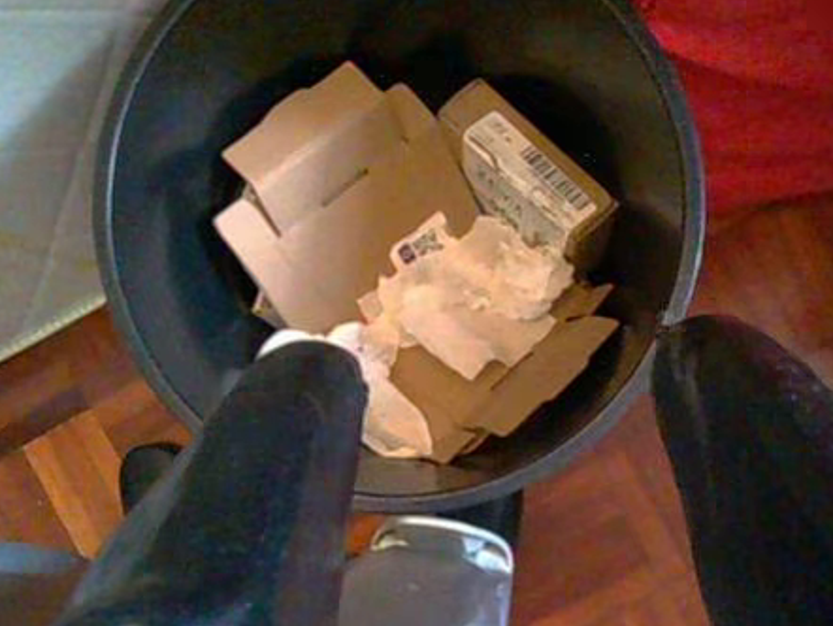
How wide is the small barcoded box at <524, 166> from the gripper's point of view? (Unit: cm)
5.8 cm.
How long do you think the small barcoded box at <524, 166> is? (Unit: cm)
13.3 cm.
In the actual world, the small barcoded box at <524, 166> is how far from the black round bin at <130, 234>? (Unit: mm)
228 mm.
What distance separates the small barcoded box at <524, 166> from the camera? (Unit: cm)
47.2 cm.
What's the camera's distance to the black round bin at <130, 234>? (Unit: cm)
39.1 cm.
